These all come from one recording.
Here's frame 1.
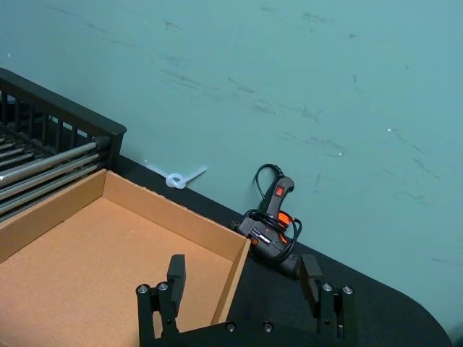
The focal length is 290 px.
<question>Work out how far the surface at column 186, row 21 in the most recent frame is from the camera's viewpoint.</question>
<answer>36.3 centimeters</answer>
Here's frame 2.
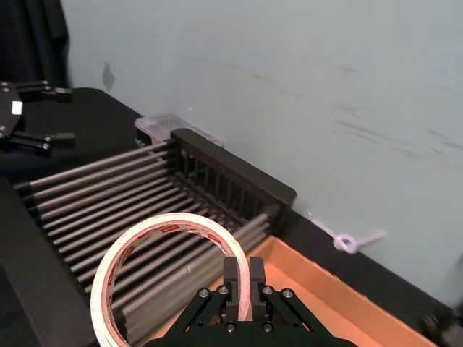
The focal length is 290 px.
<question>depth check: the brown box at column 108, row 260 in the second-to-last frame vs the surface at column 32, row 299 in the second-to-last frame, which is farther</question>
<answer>The brown box at column 108, row 260 in the second-to-last frame</answer>
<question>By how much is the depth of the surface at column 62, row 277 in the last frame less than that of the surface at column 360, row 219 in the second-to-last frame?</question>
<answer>17.8 centimeters</answer>
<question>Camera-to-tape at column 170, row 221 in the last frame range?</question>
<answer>18.5 centimeters</answer>
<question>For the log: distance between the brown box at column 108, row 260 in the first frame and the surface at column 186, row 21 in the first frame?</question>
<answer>30.2 centimeters</answer>
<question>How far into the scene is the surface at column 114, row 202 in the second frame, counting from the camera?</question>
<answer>39.5 centimeters</answer>
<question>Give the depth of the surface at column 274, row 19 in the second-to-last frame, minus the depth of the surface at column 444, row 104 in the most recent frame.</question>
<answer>6.5 centimeters</answer>
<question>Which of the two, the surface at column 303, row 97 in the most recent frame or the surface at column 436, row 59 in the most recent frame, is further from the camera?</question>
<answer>The surface at column 303, row 97 in the most recent frame</answer>
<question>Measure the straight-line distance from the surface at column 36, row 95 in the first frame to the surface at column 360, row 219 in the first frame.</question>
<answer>44.8 centimeters</answer>
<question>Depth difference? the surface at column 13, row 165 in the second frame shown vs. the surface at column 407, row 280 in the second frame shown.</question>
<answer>10.9 centimeters</answer>
